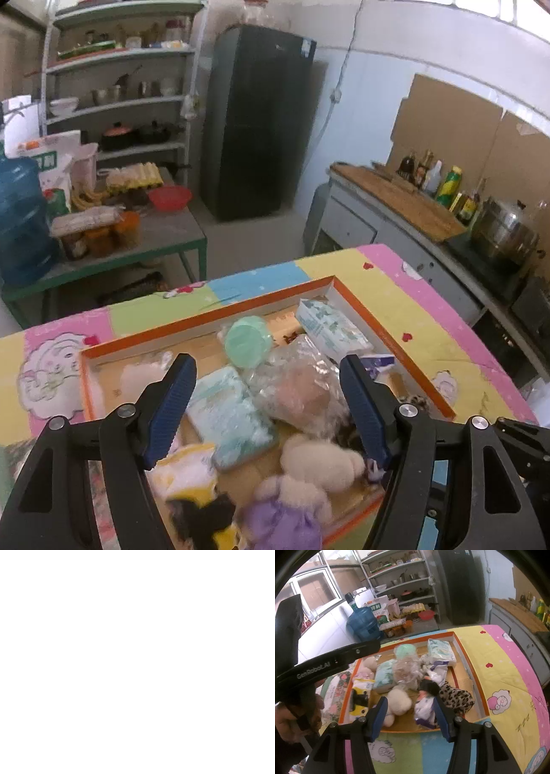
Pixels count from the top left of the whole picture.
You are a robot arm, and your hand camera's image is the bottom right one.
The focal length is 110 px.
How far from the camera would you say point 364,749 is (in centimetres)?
4.8

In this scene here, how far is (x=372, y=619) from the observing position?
85.3 centimetres

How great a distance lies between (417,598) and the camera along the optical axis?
1537 mm

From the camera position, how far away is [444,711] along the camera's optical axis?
8.9 cm

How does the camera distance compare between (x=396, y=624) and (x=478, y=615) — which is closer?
(x=396, y=624)

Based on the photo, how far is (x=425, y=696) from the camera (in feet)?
0.496

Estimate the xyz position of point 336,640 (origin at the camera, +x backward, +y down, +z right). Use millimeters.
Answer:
(-690, -247, -617)

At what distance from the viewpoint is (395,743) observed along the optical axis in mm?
161

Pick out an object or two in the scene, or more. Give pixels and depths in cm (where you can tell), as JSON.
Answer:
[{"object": "tray", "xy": [465, 657], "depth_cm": 20.3}, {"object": "cartoon-print cloth", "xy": [507, 681]}]

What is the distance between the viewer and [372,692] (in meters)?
0.242

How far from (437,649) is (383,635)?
921 millimetres

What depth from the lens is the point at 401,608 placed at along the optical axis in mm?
1288

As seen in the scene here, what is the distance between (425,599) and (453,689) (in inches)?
78.08

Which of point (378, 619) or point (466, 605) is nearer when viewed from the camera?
point (378, 619)

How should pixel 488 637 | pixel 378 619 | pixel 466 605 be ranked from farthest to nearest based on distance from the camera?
pixel 466 605, pixel 378 619, pixel 488 637

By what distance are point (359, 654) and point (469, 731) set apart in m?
0.130

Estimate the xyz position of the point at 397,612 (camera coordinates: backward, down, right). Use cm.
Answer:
(-124.1, -76.8, -18.0)

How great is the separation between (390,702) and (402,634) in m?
0.858
